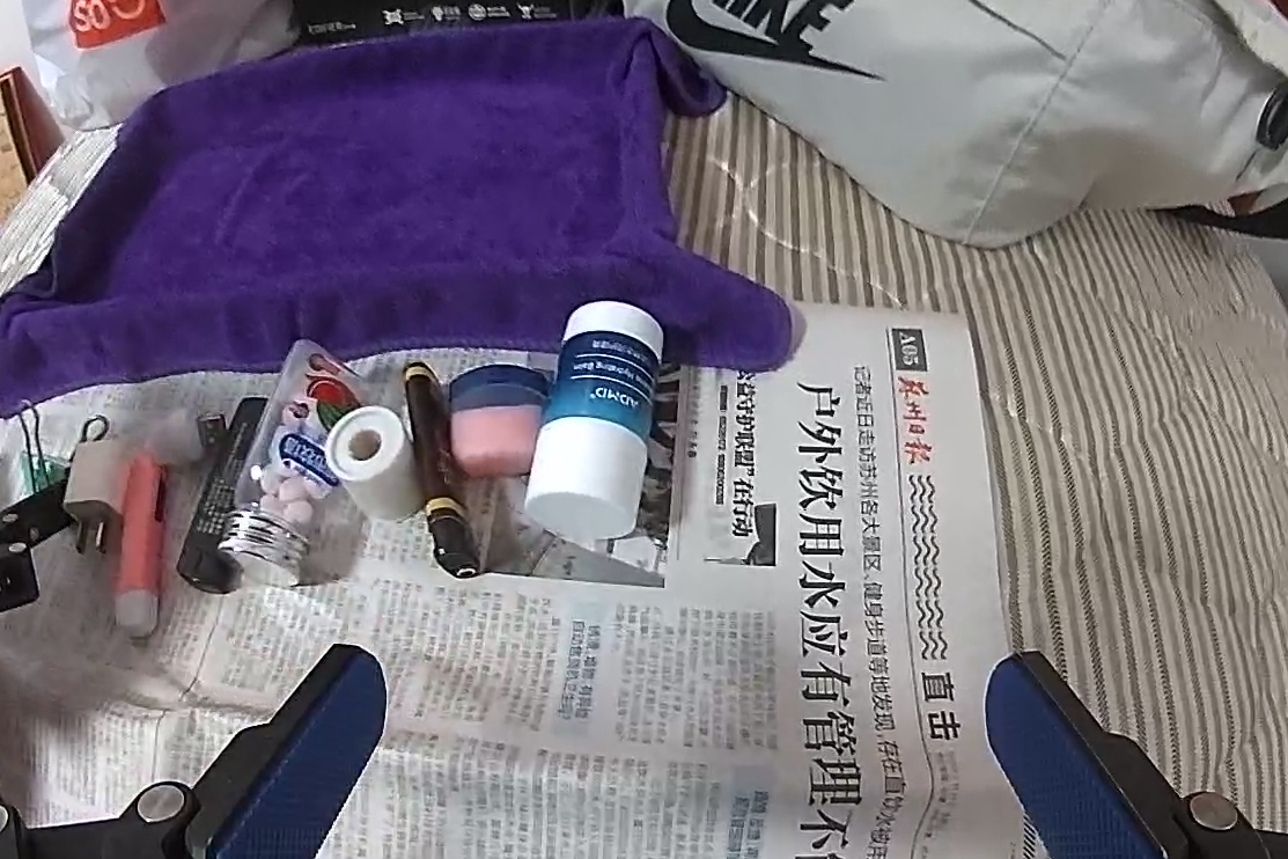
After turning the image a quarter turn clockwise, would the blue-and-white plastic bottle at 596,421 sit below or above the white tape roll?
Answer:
Below.
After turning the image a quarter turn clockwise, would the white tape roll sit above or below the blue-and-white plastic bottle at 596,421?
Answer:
Above.
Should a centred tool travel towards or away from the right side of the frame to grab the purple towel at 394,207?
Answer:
Away from.
